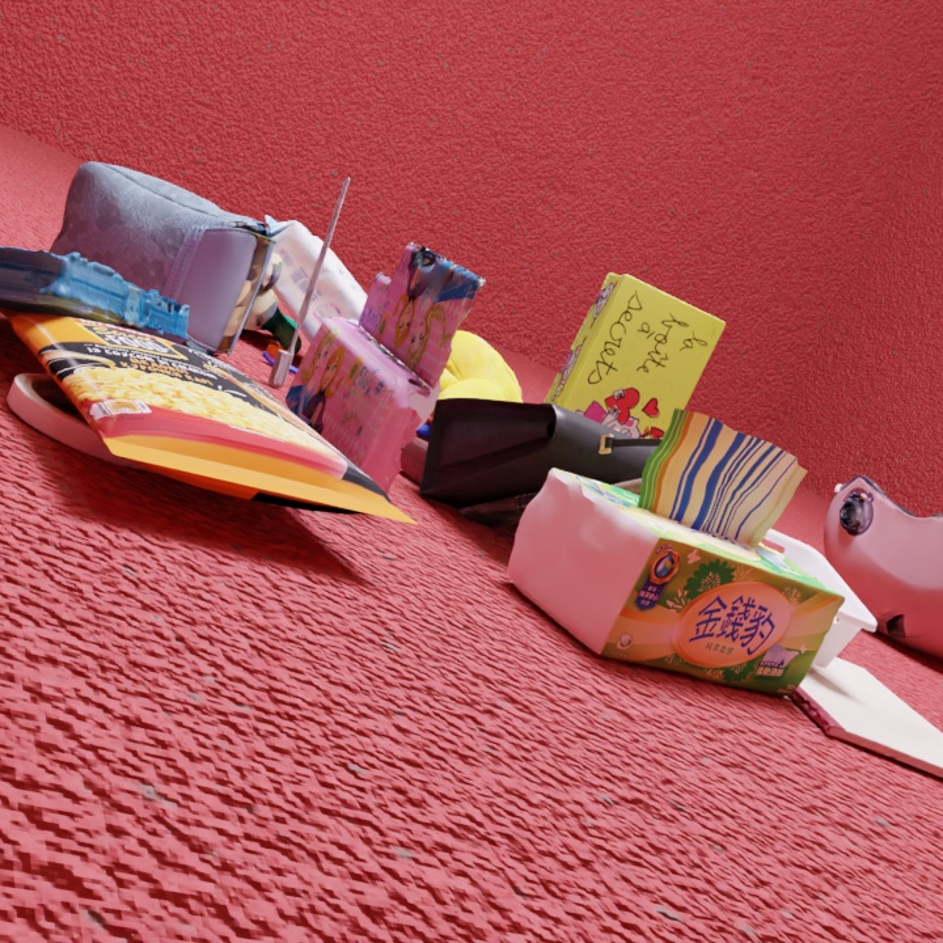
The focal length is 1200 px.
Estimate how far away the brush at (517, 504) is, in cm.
80.7
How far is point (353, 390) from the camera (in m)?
1.09
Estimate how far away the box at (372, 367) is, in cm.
81.9
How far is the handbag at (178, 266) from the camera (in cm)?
100.3
